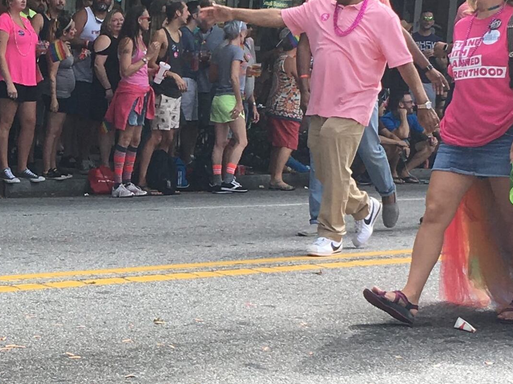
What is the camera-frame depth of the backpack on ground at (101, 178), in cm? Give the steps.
Edge pixels: (101, 165), (101, 195)
True size parallel to the image plane ≈ 29.2 cm
Size in pixels = 195 - 165 = 30 px
Focal length ≈ 1190 px
Distance = focal length × true size / size in pixels = 1190 × 29.2 / 30 = 1158.3 cm
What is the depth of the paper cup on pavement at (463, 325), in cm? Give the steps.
Edge pixels: (455, 321), (474, 332)
True size parallel to the image plane ≈ 10.8 cm
Size in pixels = √((474 - 455)² + (332 - 321)²) = 22 px
Distance = focal length × true size / size in pixels = 1190 × 10.8 / 22 = 584.2 cm
